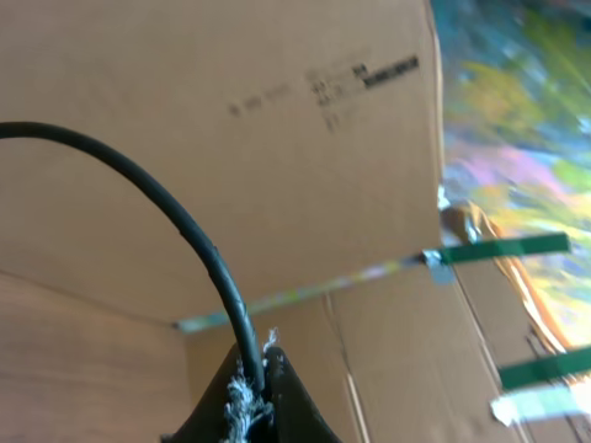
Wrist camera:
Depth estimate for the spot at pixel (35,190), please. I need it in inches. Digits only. 19.9
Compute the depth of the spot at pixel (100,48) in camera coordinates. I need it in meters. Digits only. 0.366
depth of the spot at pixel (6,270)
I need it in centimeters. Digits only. 65.6
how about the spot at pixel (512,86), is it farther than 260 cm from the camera no
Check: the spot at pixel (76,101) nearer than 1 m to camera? yes
